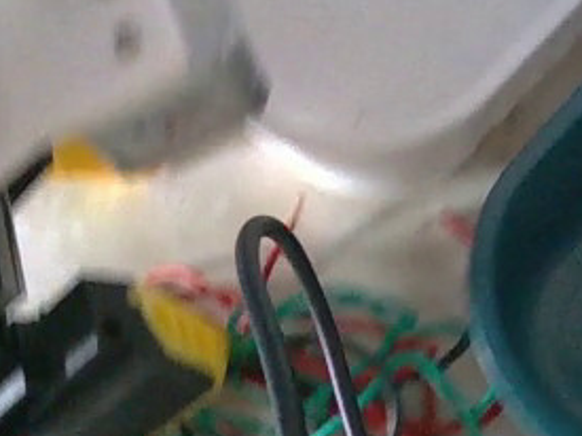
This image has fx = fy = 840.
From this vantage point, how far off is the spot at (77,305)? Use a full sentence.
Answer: In this image, the depth of the spot at (77,305) is roughly 19.7 cm.
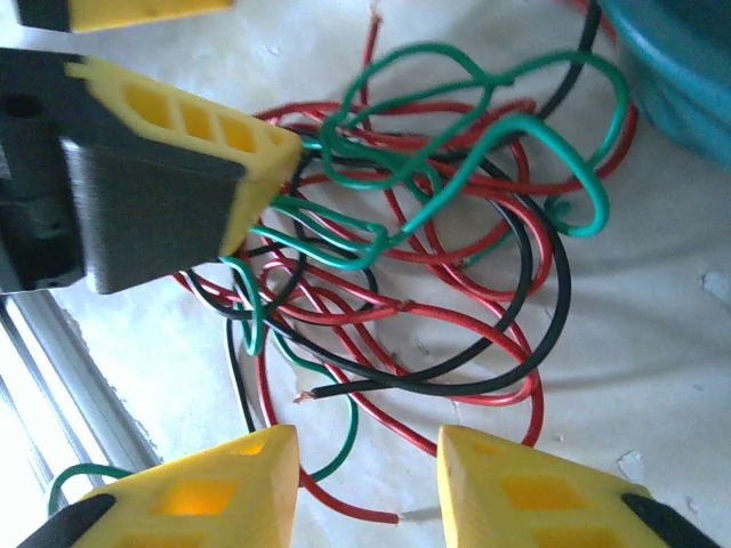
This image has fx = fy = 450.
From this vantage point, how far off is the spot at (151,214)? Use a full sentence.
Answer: In this image, the depth of the spot at (151,214) is roughly 10.2 cm.
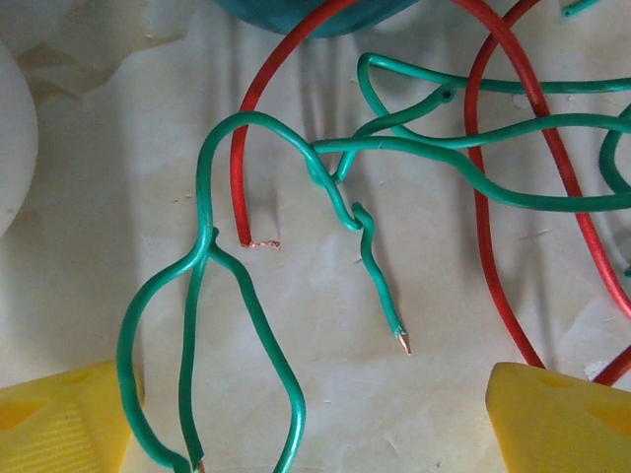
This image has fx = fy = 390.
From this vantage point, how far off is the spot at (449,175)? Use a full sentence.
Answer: In this image, the depth of the spot at (449,175) is roughly 11.2 cm.
